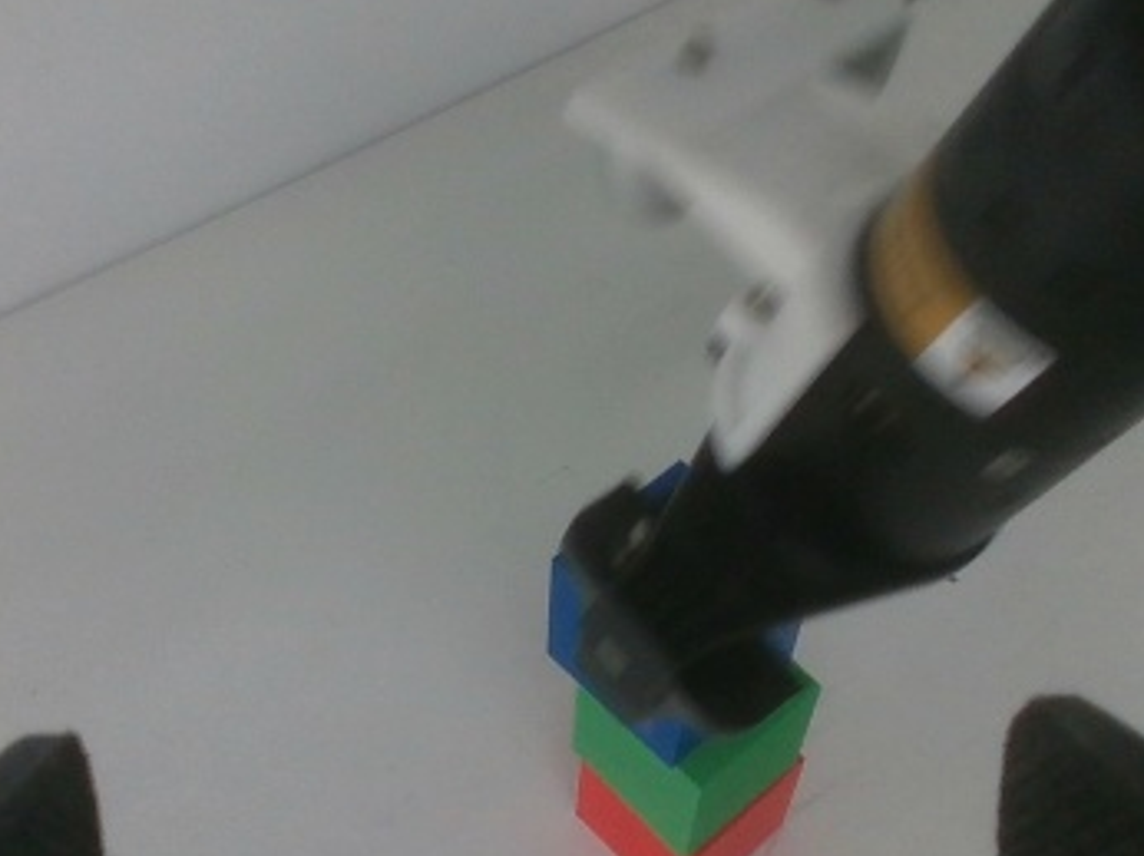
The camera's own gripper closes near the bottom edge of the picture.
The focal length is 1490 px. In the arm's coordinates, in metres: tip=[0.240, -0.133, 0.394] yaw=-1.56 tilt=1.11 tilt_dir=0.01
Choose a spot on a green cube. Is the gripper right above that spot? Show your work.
Green cube: at (689, 798)
Going straight down, the gripper lands: below the image
Error right in the image ≈ 0.035 m
Error up in the image ≈ 0.138 m
Image right, in the arm's axes = (cos(yaw), sin(yaw)) = (cos(-1.56), sin(-1.56)) = (0.011, -1.000)
Image up, in the arm's axes = (-sin(yaw), cos(yaw)) = (1.000, 0.011)
Move = error right × image right + error up × image up = 0.035 × (0.011, -1.000) + 0.138 × (1.000, 0.011) = (0.138, -0.033) m
Goal = tip + move = (0.240, -0.133) + (0.138, -0.033) = (0.378, -0.166) m
Distance to move = √(0.138² + (-0.033)²) = 0.142 m
Lined up (within 0.02 m)? 0.142 ≥ 0.02, so no
